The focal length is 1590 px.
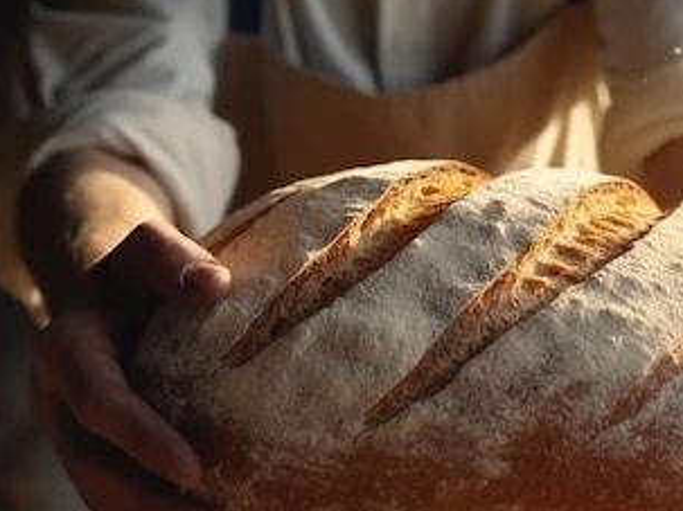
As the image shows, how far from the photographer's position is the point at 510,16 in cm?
85

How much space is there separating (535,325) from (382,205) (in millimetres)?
90

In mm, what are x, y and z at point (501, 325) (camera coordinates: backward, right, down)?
(-650, 65, 29)

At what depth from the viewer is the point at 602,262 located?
67 centimetres

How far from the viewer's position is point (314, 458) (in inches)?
25.5

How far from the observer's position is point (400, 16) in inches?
33.4

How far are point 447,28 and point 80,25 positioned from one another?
0.78ft

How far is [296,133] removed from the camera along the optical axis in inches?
31.1

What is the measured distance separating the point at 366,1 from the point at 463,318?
0.27 metres

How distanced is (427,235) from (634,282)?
0.30 feet

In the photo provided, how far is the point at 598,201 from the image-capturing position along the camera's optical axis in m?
0.70

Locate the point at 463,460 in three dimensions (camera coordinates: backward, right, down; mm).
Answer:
(-640, 49, 83)

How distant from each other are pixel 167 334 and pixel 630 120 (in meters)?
0.23

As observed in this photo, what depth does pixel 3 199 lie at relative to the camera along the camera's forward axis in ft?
3.05

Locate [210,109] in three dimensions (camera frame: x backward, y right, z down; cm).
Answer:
(-87, -7, -8)

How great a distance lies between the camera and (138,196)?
800mm

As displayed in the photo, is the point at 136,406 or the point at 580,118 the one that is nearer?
the point at 136,406

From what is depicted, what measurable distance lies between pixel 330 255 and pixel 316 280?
0.01 m

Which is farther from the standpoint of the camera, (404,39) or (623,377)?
(404,39)

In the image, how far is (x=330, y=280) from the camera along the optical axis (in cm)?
68

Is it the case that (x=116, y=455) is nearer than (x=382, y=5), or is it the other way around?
(x=116, y=455)
